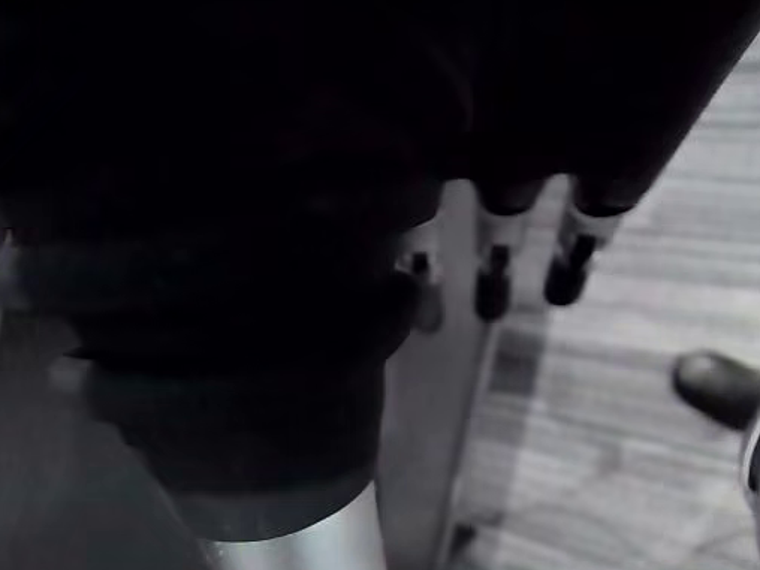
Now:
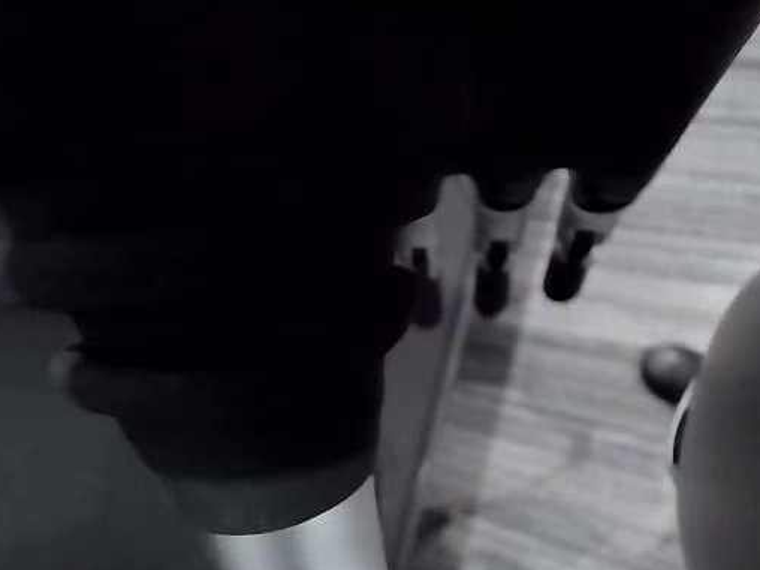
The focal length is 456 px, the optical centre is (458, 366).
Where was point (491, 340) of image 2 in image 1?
[515, 350]
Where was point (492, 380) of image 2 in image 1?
[516, 391]
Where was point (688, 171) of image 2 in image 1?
[715, 176]
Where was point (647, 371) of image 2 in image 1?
[678, 379]
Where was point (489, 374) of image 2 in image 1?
[512, 384]
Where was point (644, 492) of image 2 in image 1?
[678, 504]
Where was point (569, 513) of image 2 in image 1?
[600, 526]
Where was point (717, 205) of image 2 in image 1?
[747, 209]
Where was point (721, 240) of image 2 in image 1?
[753, 244]
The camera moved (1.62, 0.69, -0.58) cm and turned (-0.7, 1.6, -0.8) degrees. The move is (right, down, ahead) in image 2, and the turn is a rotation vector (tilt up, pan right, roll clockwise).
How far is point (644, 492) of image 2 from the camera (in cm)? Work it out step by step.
Same point in image 1: (678, 504)
Lens distortion: small
Corrected for the turn = (678, 504) rotated by (0.7, -1.6, 0.8) degrees = (660, 499)
Parallax in x = 660 - 644 = 16 px
Pixels from centre = 660 - 458 = 202 px
Depth = (focal length * move right - pixels from centre * move ahead) / parallax = (456 * 1.62 - 202 * (-0.58)) / 16 = (738.72 - (-117.16)) / 16 = 855.88 / 16 = 53.5 cm
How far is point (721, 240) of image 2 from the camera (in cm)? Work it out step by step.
Same point in image 1: (753, 244)
Lens distortion: small
Corrected for the turn = (753, 244) rotated by (0.7, -1.6, 0.8) degrees = (738, 244)
Parallax in x = 738 - 721 = 17 px
Pixels from centre = 738 - 458 = 280 px
Depth = (focal length * move right - pixels from centre * move ahead) / parallax = (456 * 1.62 - 280 * (-0.58)) / 17 = (738.72 - (-162.4)) / 17 = 901.12 / 17 = 53.0 cm
